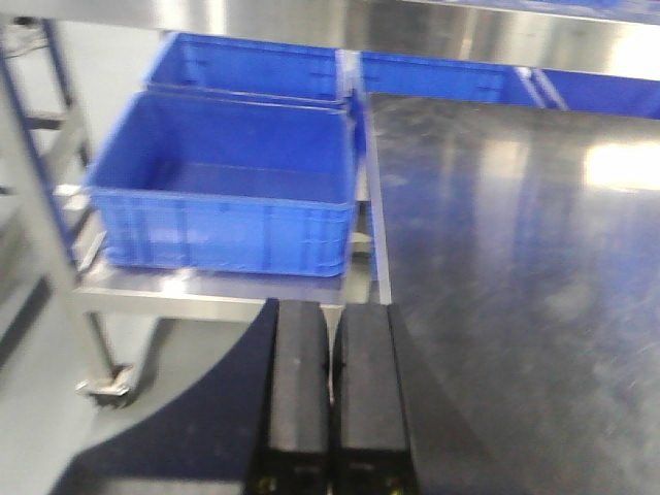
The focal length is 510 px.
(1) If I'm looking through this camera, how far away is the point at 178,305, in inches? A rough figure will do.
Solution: 33 inches
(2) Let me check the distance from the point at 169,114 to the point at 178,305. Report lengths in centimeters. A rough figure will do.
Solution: 40 centimeters
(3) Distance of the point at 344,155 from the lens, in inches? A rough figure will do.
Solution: 39 inches
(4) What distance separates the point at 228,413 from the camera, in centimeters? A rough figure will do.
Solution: 8 centimeters
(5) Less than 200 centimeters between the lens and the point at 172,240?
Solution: Yes
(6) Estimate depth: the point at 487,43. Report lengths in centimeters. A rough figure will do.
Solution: 54 centimeters
